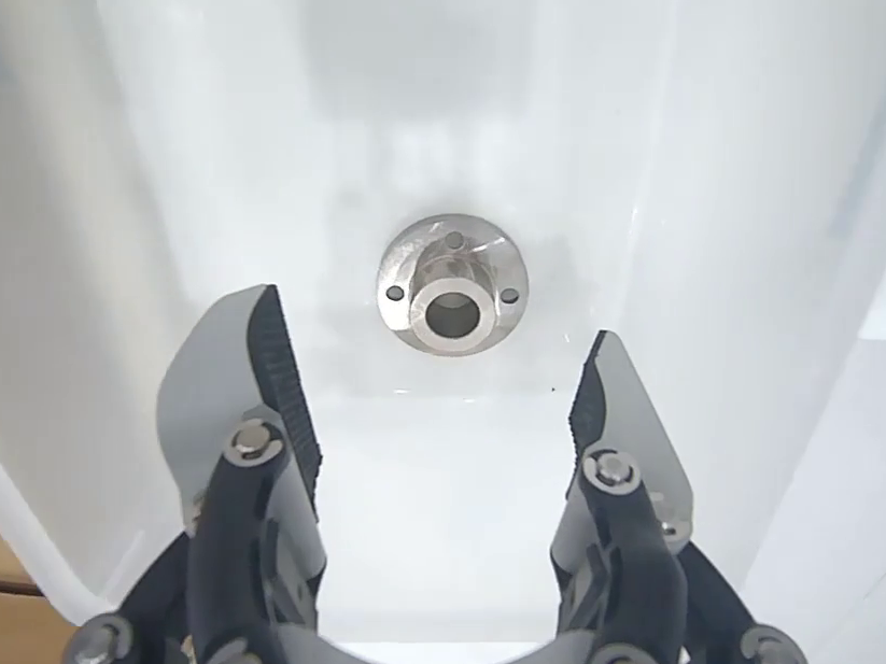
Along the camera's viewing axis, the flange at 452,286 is 173 millimetres out.
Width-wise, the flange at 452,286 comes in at 55 millimetres.
